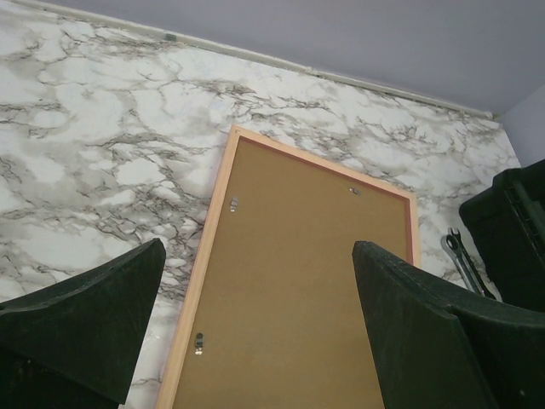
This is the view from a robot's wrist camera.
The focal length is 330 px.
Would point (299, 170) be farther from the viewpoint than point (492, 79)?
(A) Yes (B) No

(B)

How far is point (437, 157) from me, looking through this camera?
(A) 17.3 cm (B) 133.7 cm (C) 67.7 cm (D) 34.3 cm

(C)

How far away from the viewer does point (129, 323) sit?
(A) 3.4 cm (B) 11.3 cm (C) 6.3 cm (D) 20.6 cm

(B)

